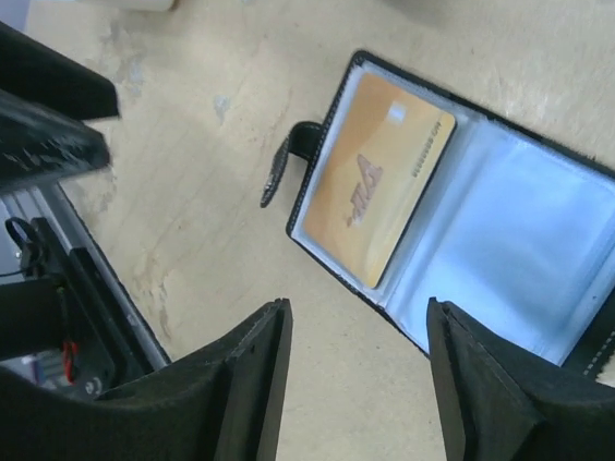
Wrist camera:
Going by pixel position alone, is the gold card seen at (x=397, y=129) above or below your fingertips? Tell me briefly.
The gold card seen at (x=397, y=129) appears above the fingertips in the 2D image.
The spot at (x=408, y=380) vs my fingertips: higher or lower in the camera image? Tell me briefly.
In the camera image, the spot at (x=408, y=380) appears lower than the fingertips.
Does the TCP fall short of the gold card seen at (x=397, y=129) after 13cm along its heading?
No.
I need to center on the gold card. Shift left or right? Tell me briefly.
Right, that's it.
